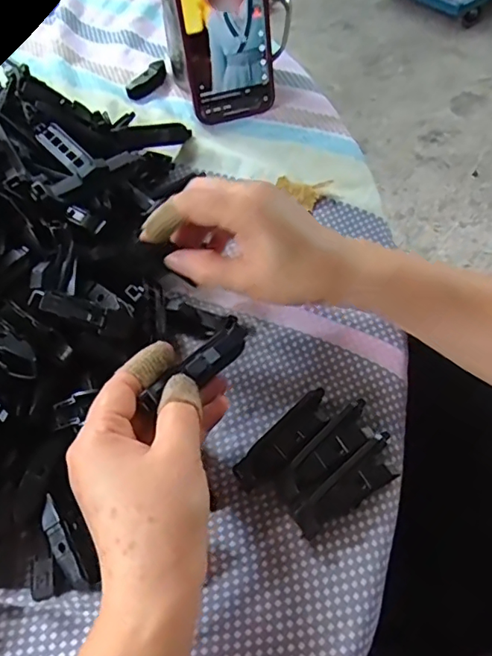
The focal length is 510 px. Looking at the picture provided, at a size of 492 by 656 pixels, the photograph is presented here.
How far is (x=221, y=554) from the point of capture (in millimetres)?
279

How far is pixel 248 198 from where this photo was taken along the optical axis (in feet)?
0.922

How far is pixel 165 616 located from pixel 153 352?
0.125m

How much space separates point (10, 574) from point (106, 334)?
0.134m

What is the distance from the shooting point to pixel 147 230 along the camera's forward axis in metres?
0.300

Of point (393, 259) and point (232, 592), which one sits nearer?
point (232, 592)

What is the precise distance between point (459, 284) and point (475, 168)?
1494mm

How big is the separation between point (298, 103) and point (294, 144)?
0.198 feet

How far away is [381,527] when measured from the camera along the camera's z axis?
282mm

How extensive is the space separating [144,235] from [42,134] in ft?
0.499

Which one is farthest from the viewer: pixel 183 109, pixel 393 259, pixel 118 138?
pixel 183 109

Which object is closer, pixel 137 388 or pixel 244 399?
pixel 137 388

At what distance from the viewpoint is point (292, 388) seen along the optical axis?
328 millimetres

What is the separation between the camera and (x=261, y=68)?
457 mm

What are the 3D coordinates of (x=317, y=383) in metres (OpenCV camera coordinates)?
(0.046, 0.036, 0.328)

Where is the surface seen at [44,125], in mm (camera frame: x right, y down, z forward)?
(-152, -153, 386)

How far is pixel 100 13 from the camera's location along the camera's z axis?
58.9 cm

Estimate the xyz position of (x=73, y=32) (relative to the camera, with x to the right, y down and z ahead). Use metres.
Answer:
(-0.190, -0.325, 0.561)

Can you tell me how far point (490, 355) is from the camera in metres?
0.329

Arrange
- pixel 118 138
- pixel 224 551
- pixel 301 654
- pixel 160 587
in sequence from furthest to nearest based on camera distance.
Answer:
pixel 118 138 > pixel 224 551 > pixel 301 654 > pixel 160 587

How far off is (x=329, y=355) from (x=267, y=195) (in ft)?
0.373

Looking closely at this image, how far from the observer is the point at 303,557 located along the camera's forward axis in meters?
0.276

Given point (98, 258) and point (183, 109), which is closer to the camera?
point (98, 258)
